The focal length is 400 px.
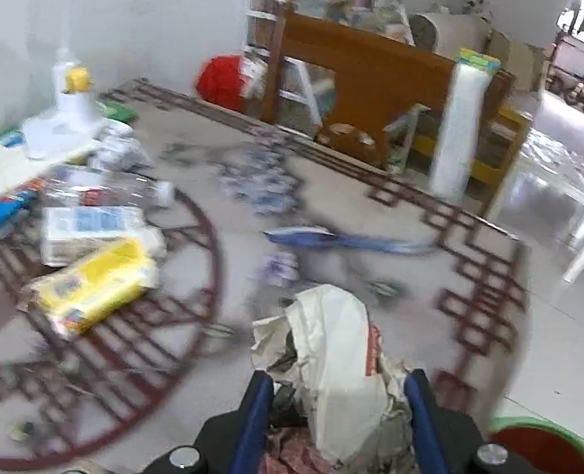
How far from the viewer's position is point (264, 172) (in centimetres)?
56.6

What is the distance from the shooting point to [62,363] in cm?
31.1

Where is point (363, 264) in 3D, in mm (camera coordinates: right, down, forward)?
(80, 30, 440)

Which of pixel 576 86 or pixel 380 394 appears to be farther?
pixel 576 86

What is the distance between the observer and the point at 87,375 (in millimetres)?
306

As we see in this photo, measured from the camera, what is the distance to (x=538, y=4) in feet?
8.168

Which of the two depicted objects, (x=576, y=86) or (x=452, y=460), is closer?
(x=452, y=460)

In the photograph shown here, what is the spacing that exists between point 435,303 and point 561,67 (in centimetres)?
578.7

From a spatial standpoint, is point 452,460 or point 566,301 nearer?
point 452,460

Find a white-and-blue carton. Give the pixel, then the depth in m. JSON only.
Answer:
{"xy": [90, 228], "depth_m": 0.370}

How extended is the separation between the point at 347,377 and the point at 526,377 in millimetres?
1408

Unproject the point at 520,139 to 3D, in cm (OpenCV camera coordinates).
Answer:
(99.3, -46.3, 151.5)

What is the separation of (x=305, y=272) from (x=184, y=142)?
0.334 m

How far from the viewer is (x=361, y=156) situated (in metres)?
0.661

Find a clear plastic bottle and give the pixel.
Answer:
[112, 193]

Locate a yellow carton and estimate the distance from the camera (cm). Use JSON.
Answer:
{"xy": [100, 286], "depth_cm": 34.8}

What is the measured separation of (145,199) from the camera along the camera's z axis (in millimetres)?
467

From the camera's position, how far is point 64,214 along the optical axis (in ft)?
1.214

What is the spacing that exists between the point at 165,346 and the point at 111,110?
0.530 metres

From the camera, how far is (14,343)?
317 mm
